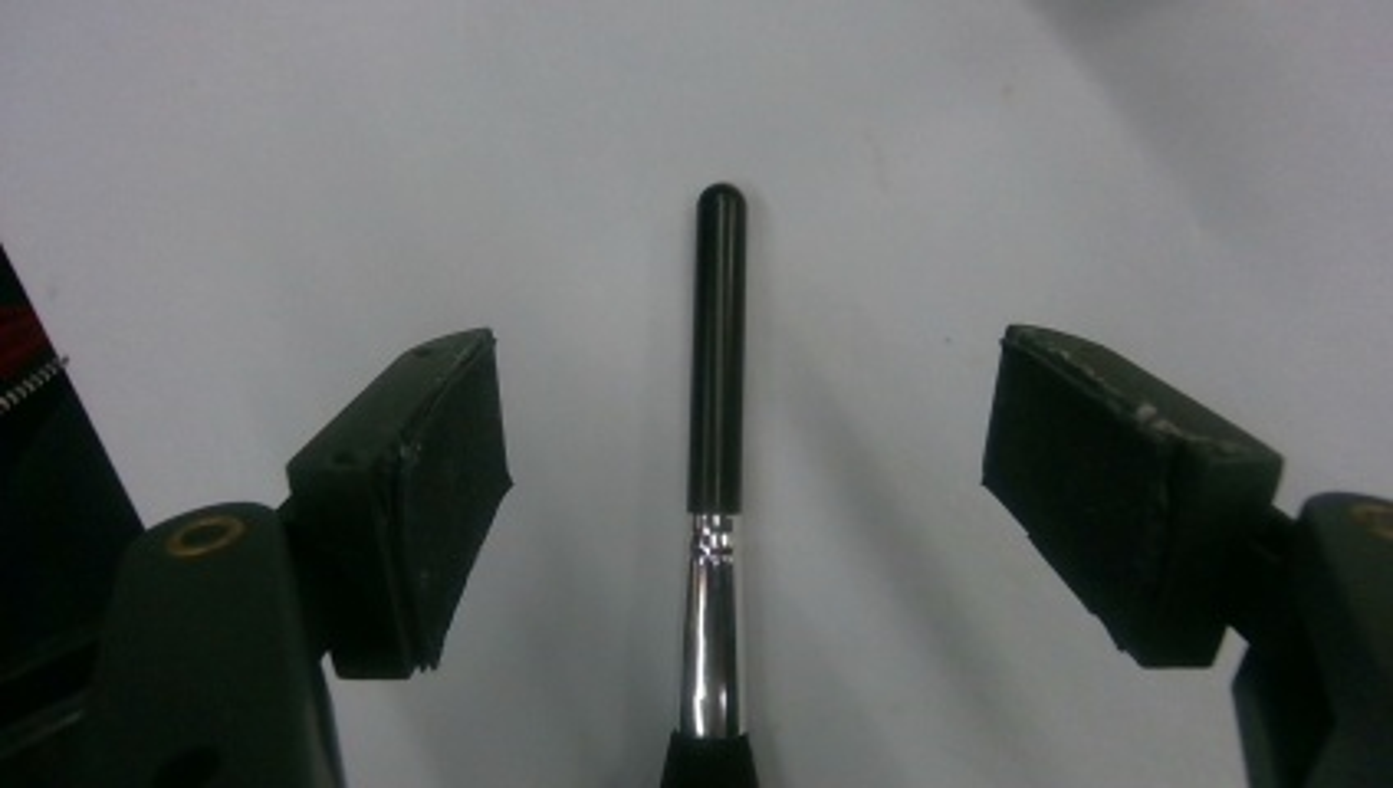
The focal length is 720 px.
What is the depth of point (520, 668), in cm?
16.2
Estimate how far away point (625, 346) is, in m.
0.17
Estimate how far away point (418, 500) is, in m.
0.07
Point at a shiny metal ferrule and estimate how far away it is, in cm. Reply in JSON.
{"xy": [714, 658], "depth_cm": 14.8}
